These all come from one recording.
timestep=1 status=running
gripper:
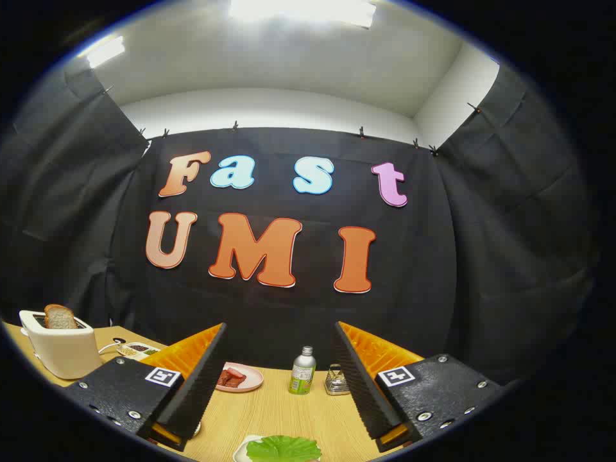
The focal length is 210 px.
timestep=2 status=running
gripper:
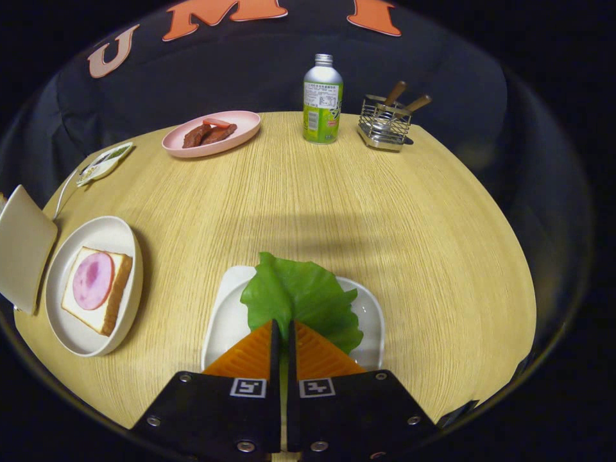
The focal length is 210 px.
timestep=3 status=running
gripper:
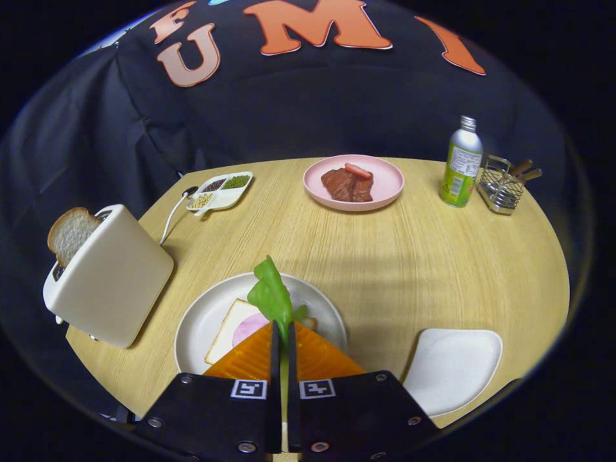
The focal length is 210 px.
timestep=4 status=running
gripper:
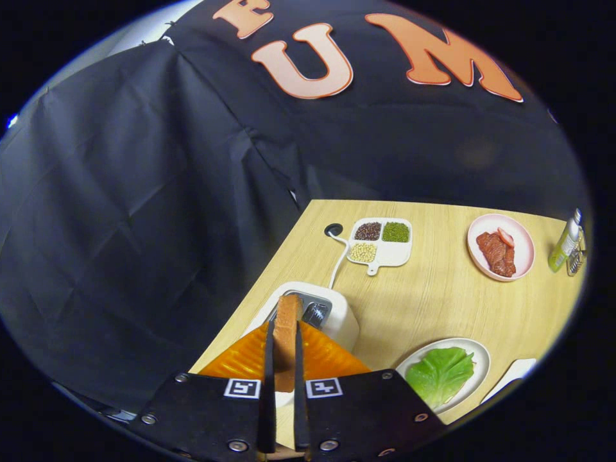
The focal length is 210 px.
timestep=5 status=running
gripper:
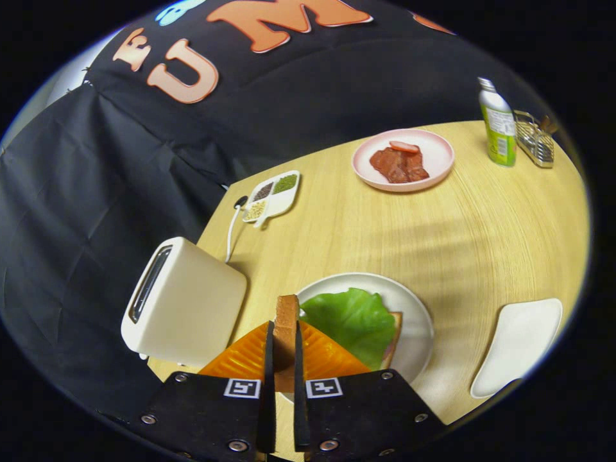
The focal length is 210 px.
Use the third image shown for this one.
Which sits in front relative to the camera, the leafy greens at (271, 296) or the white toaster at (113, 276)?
leafy greens

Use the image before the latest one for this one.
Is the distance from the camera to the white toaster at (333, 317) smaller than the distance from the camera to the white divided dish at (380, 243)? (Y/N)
Y

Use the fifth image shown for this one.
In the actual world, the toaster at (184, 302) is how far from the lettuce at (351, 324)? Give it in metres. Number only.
0.226

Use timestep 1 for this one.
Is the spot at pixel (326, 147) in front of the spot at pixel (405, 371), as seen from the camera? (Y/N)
N

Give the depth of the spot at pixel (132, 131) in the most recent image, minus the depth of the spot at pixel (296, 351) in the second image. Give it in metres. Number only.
0.572

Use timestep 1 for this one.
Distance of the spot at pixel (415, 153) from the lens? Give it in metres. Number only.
1.270

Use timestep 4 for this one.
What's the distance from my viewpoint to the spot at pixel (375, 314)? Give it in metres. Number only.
0.377

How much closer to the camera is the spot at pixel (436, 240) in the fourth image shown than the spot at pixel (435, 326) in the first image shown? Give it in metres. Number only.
0.307

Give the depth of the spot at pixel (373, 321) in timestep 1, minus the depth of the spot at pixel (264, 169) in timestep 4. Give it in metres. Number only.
-0.153

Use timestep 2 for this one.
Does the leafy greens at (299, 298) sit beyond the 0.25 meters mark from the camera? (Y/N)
N

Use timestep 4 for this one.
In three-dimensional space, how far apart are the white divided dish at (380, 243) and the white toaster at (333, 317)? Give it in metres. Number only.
0.310

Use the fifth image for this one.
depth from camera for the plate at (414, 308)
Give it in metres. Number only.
0.191

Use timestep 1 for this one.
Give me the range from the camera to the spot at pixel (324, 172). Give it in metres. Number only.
1.097

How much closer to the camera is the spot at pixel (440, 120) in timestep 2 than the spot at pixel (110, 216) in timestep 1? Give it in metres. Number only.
0.379

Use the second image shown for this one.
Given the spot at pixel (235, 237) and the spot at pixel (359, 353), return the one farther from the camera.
spot at pixel (235, 237)

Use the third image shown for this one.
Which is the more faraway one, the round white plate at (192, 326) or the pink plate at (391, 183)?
pink plate

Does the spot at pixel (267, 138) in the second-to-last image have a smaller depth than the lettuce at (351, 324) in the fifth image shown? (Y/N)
N

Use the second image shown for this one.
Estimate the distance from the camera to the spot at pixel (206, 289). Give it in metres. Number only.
0.179

